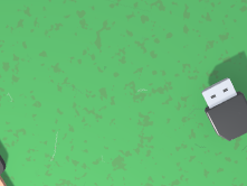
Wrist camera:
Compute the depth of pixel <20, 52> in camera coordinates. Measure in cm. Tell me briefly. Relative to the camera, pixel <20, 52> sits at a depth of 17 centimeters.
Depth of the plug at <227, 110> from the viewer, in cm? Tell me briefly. The distance between the lens and the plug at <227, 110> is 16 centimeters.
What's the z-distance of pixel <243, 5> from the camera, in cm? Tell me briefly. In camera coordinates, pixel <243, 5> has a depth of 16 centimeters.
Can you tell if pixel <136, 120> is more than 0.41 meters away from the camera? No
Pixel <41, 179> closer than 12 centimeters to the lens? No
